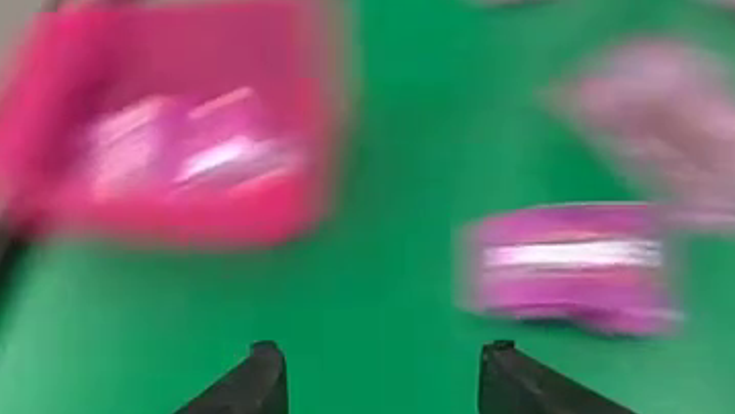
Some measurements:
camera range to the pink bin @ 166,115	41 cm.
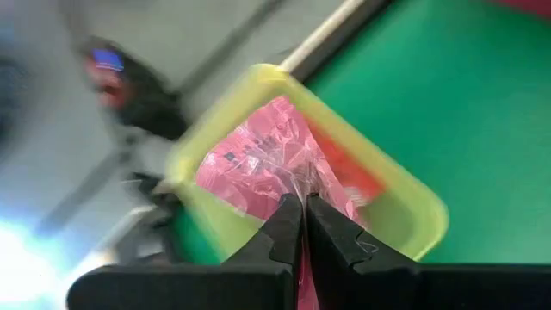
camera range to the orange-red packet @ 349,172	23 cm.
